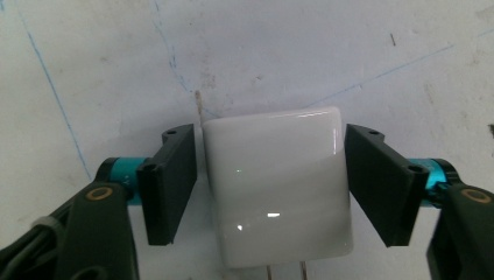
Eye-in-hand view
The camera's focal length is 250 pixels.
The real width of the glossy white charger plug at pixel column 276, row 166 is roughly 4.2 cm.
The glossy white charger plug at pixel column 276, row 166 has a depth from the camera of 7.8 cm.
